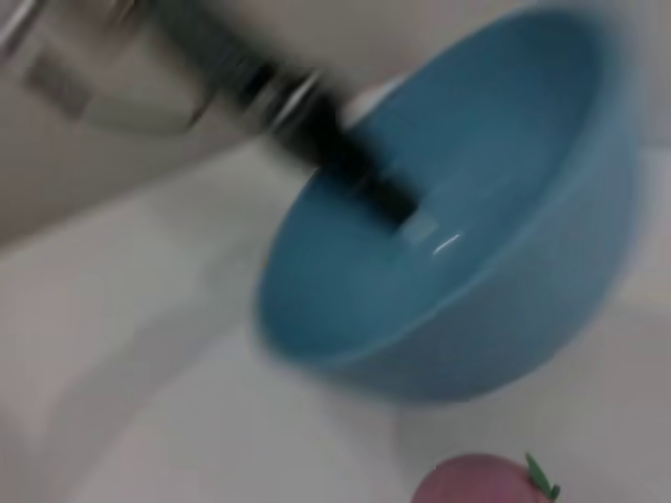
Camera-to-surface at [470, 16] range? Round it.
0.58m
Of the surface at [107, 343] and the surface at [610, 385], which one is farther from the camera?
the surface at [107, 343]
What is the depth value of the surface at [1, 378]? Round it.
0.42m
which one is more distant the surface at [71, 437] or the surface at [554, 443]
the surface at [71, 437]
